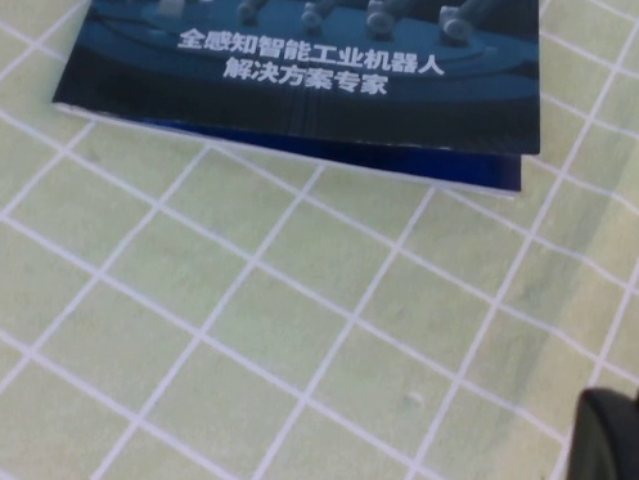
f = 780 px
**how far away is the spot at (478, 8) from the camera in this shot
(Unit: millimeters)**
Close to 384 millimeters.

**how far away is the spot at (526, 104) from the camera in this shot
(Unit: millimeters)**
Close to 357 millimeters.

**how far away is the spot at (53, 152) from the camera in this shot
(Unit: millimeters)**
Close to 333 millimeters.

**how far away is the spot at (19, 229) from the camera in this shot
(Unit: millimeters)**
Close to 315 millimeters.

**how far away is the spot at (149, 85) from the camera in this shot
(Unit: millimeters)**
Close to 349 millimeters.

